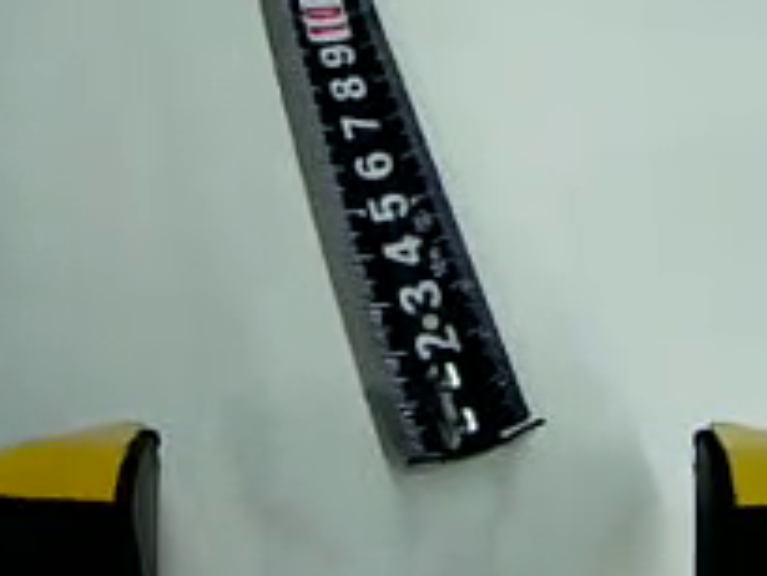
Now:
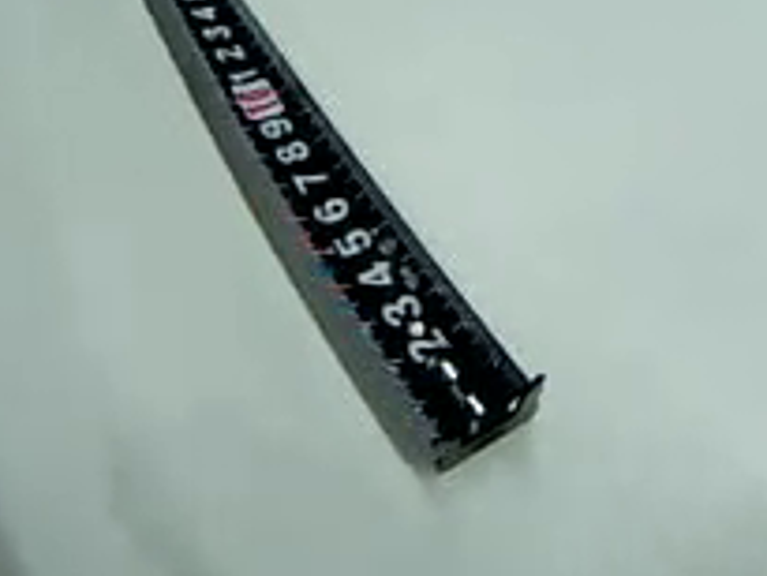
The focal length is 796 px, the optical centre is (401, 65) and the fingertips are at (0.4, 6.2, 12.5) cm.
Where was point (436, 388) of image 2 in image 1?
[432, 393]
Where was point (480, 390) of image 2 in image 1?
[477, 406]
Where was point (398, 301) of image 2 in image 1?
[419, 285]
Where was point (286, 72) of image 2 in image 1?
out of view
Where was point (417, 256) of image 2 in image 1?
[450, 240]
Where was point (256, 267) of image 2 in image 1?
[284, 203]
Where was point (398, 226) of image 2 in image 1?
[439, 201]
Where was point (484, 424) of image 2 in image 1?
[469, 442]
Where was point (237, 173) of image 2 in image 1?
[287, 98]
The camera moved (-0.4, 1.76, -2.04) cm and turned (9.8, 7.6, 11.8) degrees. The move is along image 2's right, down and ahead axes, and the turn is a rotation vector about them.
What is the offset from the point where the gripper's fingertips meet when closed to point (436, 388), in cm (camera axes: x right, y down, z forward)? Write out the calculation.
In image 1: (432, 393)
Lens distortion: large, but it mostly cancels out here
Corrected for the turn = (432, 393) rotated by (-9.8, -7.6, -11.8) degrees = (412, 561)
Disparity in y = 561 - 388 = 173 px
Pixels from centre = 561 - 65 = 496 px
Depth = (focal length * move down - pixels from centre * move ahead) / disparity = (796 * 1.76 - 496 * (-2.04)) / 173 = (1400.96 - (-1011.84)) / 173 = 2412.8 / 173 = 13.9 cm
Right of the camera ~ 0.6 cm
Down from the camera ~ 6.0 cm
From the fingertips = (right, down, depth) - fingertips = (0.6, 6.0, 13.9) - (0.4, 6.2, 12.5) = (0.2, -0.2, 1.4) cm
Between the fingers? maybe
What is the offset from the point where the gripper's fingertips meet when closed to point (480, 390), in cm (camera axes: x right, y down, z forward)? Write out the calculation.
In image 1: (477, 406)
Lens distortion: large, but it mostly cancels out here
Corrected for the turn = (477, 406) rotated by (-9.8, -7.6, -11.8) degrees = (462, 562)
Disparity in y = 562 - 390 = 172 px
Pixels from centre = 562 - 65 = 497 px
Depth = (focal length * move down - pixels from centre * move ahead) / disparity = (796 * 1.76 - 497 * (-2.04)) / 172 = (1400.96 - (-1013.88)) / 172 = 2414.84 / 172 = 14.0 cm
Right of the camera ~ 1.5 cm
Down from the camera ~ 6.1 cm
From the fingertips = (right, down, depth) - fingertips = (1.5, 6.1, 14.0) - (0.4, 6.2, 12.5) = (1.1, -0.1, 1.5) cm
Between the fingers? maybe
